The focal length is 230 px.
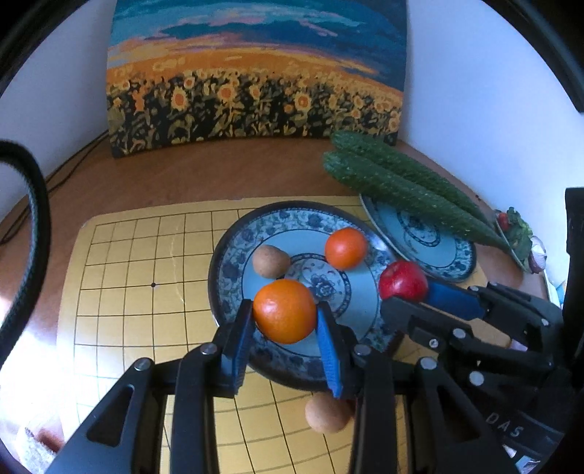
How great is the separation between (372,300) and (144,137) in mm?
318

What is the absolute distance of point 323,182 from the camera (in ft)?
0.82

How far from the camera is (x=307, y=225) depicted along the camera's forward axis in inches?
7.48

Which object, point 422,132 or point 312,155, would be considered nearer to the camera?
point 312,155

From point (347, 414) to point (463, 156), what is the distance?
0.54 m

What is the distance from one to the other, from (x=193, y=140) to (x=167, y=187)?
97mm

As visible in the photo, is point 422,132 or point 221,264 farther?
point 422,132

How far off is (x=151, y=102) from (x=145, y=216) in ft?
0.54

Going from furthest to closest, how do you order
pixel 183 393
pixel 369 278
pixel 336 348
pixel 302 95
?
pixel 302 95 > pixel 369 278 > pixel 336 348 > pixel 183 393

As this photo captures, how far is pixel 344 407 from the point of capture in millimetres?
96

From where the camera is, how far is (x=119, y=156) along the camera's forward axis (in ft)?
0.73

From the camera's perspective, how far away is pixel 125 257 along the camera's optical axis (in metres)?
0.15

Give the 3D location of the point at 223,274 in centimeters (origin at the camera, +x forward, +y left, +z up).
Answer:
(14.5, 3.9, -1.7)

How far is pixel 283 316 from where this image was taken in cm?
10.2

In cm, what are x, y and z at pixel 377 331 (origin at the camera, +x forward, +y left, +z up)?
(14.3, -6.8, -5.9)

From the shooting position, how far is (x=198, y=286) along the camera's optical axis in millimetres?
148

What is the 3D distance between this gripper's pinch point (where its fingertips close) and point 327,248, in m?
0.06

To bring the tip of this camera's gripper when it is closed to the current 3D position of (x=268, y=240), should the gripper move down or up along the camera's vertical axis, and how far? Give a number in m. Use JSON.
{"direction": "up", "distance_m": 0.041}

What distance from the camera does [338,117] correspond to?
306mm

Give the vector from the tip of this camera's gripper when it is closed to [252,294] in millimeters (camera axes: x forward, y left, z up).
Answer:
(16, 20, 5)

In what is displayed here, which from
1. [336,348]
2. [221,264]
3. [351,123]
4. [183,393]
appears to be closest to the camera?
[183,393]

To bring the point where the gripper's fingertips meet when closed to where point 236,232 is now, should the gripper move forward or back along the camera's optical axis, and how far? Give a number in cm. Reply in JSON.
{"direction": "forward", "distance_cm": 3.1}

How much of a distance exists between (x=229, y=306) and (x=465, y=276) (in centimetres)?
23.0

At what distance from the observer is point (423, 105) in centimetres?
33.8

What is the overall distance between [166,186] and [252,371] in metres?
0.19

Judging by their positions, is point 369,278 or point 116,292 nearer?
point 116,292

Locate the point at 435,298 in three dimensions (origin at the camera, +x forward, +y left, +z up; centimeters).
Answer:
(11.8, -9.9, -3.2)
